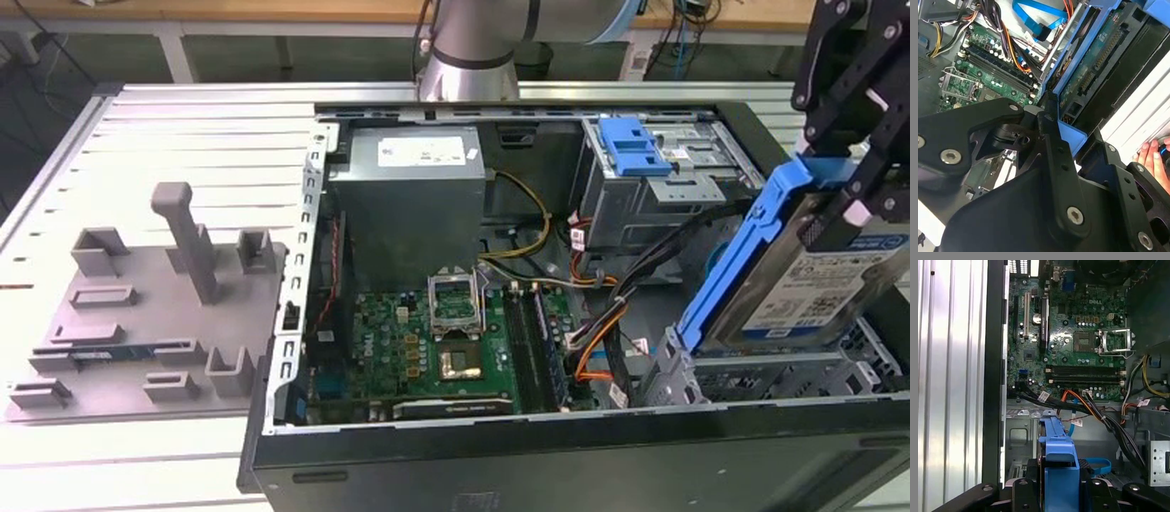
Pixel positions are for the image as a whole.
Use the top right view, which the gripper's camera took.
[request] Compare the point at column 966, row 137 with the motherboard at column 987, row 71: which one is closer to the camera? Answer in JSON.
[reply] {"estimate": "point at column 966, row 137"}
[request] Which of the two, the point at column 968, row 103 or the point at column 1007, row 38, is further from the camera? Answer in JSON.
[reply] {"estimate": "point at column 968, row 103"}
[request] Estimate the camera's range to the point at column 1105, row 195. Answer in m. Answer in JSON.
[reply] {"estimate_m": 0.085}
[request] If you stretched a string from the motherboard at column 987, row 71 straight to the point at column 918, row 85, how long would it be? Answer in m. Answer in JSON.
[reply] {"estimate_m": 0.119}
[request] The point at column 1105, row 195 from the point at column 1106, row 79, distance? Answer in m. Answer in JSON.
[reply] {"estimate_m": 0.062}
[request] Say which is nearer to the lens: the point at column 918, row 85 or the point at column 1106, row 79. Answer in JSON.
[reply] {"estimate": "point at column 1106, row 79"}
